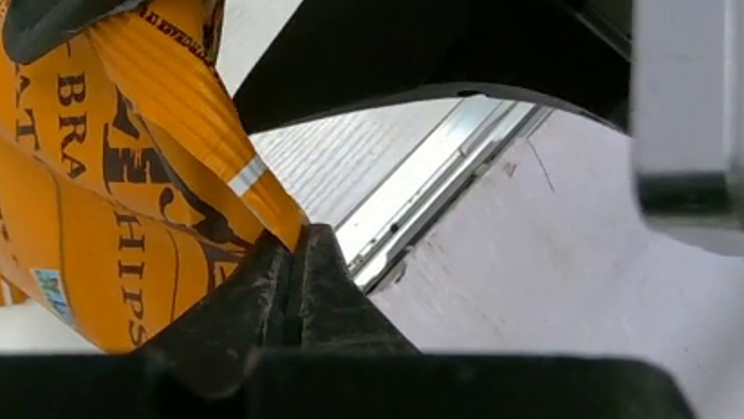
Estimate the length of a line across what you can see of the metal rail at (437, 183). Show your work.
Actual size ≈ 4.2 cm
Opposite edges: (408, 154), (454, 200)
Size in the image = √((454 - 408)² + (200 - 154)²) = 65 px
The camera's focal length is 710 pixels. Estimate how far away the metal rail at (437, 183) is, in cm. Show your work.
Distance = focal length × actual size / size in the image = 710 × 4.2 / 65 = 45.9 cm
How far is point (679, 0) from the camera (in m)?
0.077
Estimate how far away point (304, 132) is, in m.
0.404
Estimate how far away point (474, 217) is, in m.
0.437
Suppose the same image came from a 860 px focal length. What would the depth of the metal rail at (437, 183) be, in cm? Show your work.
Distance = focal length × actual size / size in the image = 860 × 4.2 / 65 = 55.6 cm
